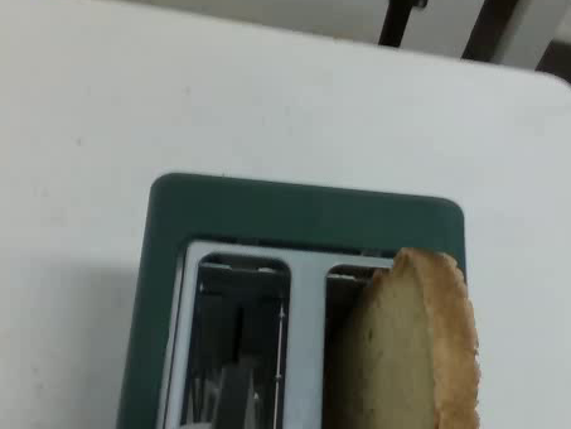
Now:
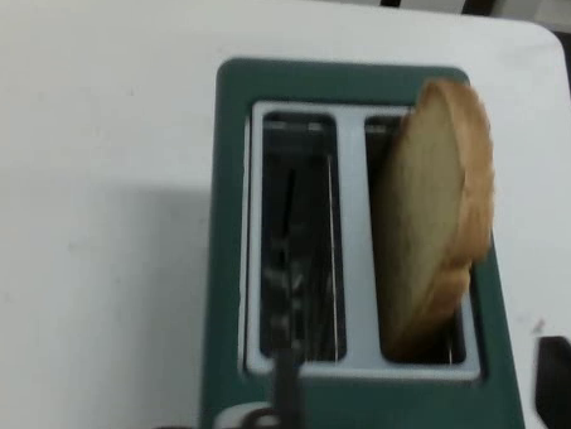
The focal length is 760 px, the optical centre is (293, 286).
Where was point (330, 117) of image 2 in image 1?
[285, 265]
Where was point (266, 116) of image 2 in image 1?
[204, 259]
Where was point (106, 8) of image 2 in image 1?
[59, 33]
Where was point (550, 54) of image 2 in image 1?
[569, 117]
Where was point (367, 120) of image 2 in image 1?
[331, 270]
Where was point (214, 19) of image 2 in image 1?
[185, 54]
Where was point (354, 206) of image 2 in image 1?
[303, 399]
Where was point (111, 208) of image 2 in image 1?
[40, 290]
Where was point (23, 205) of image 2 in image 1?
out of view
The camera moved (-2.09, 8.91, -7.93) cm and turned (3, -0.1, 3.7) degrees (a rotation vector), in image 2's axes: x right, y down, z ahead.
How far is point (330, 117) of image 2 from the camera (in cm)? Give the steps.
Same point in image 1: (285, 265)
Lens distortion: small
Without the rotation = (285, 265) rotated by (-3, 0.1, -3.7) degrees = (286, 305)
Disparity in y = 305 − 117 = 188 px
Pixels from centre = 305 − 286 = 19 px
Depth = (focal length × move down − pixels from centre × move ahead) / disparity = (760 × 8.91 − 19 × (-7.93)) / 188 = (6771.6 − (-150.67)) / 188 = 6922.27 / 188 = 36.8 cm
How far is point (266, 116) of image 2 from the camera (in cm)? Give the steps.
Same point in image 1: (204, 259)
Lens distortion: small
Without the rotation = (204, 259) rotated by (-3, 0.1, -3.7) degrees = (205, 305)
Disparity in y = 305 − 116 = 189 px
Pixels from centre = 305 − 286 = 19 px
Depth = (focal length × move down − pixels from centre × move ahead) / disparity = (760 × 8.91 − 19 × (-7.93)) / 189 = (6771.6 − (-150.67)) / 189 = 6922.27 / 189 = 36.6 cm
